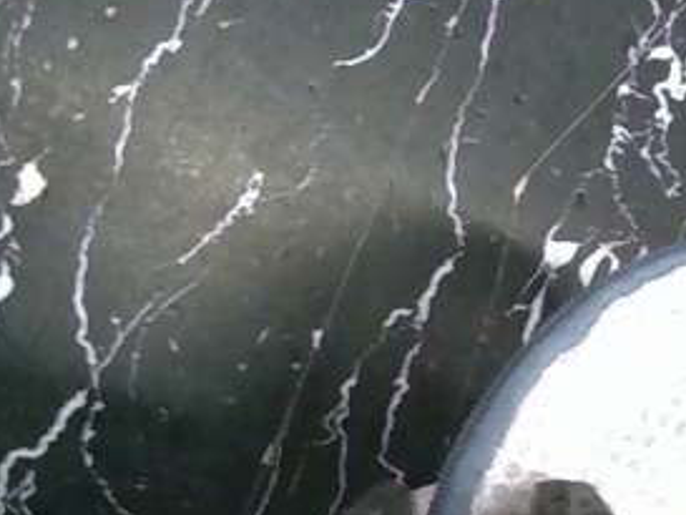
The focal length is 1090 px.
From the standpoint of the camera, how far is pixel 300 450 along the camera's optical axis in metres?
0.259

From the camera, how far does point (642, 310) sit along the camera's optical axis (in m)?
0.154

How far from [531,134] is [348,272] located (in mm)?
58

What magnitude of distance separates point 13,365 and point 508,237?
117 mm

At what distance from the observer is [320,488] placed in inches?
10.27

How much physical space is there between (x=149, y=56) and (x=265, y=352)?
0.069 meters

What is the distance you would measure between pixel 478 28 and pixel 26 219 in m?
0.112

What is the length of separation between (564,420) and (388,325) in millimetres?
119

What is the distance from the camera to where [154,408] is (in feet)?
0.820

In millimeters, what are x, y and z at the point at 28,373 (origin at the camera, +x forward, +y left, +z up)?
(243, 65, -25)

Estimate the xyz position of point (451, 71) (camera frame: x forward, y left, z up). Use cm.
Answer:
(26.7, -2.7, 4.4)

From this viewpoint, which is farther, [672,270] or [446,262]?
[446,262]

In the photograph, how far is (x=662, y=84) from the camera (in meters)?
0.282

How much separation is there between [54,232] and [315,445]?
0.243 feet

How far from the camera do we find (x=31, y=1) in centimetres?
24.2

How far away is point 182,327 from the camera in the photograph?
9.90 inches

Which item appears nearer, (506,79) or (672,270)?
(672,270)

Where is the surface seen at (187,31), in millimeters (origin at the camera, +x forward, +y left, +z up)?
(250, 32, 48)

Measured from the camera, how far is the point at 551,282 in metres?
0.276

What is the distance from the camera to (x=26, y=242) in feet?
0.796
